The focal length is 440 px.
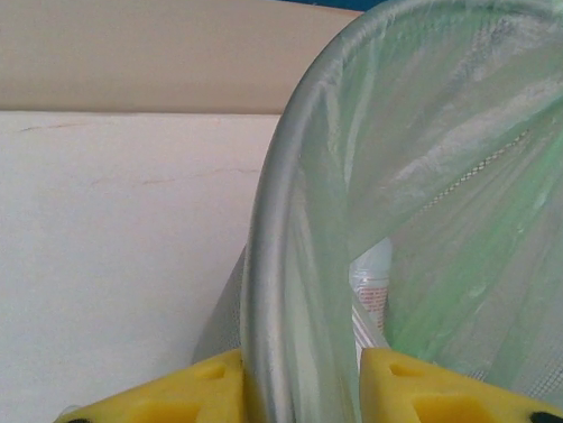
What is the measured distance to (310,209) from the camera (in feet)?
0.337

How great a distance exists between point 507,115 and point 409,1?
3.41 inches

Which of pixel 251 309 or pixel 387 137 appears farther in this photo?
pixel 387 137

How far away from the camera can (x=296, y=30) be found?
0.387m

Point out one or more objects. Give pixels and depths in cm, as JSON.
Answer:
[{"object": "bottle", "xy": [372, 286], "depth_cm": 29.2}]

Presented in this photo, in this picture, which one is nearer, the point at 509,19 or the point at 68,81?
the point at 509,19

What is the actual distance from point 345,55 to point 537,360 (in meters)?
0.237

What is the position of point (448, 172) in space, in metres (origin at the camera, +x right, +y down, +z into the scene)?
(0.082, -0.019, 0.212)

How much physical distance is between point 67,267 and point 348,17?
312 mm

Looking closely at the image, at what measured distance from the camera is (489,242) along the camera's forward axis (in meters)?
0.250

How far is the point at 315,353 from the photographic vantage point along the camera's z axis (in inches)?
3.46

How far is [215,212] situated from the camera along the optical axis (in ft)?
1.316

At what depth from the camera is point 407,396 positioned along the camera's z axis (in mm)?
69

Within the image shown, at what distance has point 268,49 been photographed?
0.401 metres

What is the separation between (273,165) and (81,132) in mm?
348

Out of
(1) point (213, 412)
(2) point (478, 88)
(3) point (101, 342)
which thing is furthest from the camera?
(3) point (101, 342)

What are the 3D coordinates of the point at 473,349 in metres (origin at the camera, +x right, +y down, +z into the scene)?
(0.127, 0.091, 0.284)

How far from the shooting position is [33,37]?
33.7 centimetres
